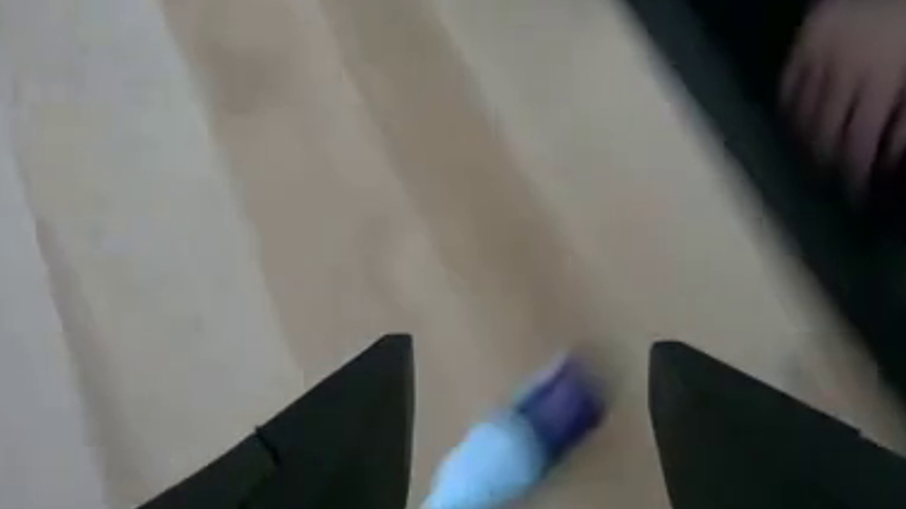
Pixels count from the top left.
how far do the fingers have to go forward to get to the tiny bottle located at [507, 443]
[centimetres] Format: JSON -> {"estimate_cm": 4.5}
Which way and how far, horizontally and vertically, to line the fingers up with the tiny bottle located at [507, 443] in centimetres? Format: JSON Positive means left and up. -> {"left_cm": 0.1, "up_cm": -4.4}
